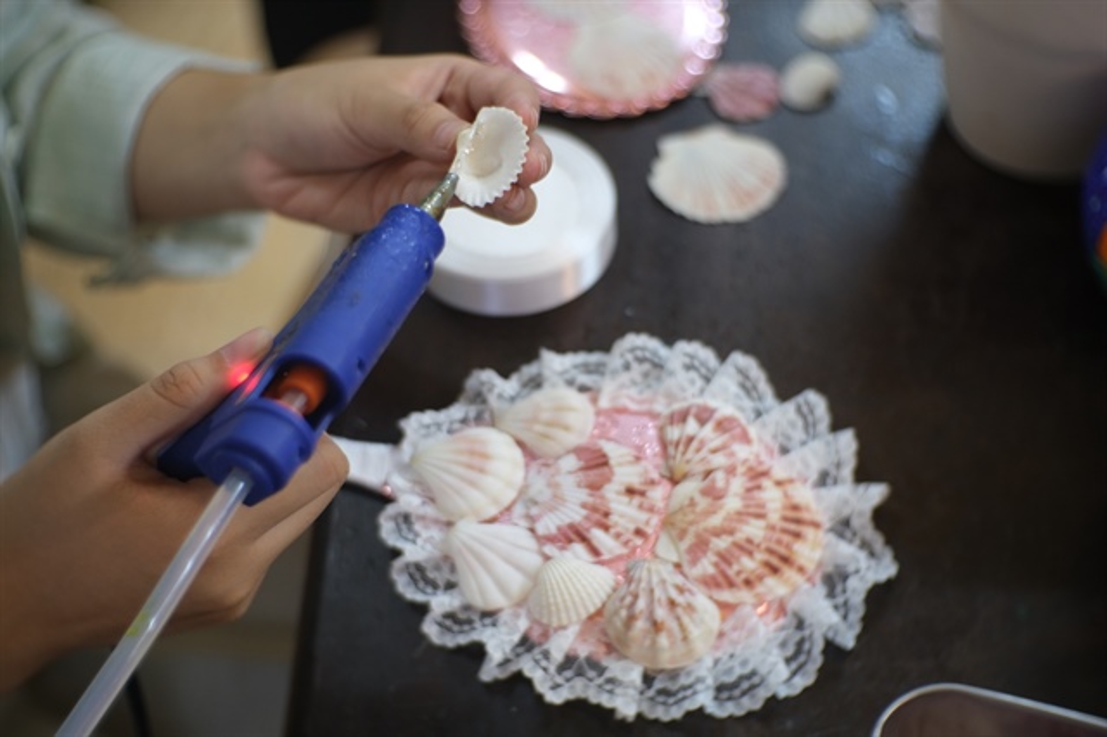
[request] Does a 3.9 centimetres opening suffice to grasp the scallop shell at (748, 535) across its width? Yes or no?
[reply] No
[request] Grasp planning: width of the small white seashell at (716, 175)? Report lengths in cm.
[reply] 6.0 centimetres wide.
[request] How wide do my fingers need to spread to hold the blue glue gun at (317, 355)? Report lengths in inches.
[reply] roughly 1.1 inches
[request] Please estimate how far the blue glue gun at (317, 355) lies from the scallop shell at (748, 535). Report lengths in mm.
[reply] I get 204 millimetres.
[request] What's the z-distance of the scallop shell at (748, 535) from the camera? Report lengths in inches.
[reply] Around 26.8 inches.
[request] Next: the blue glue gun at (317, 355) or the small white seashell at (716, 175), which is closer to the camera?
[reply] The blue glue gun is in front.
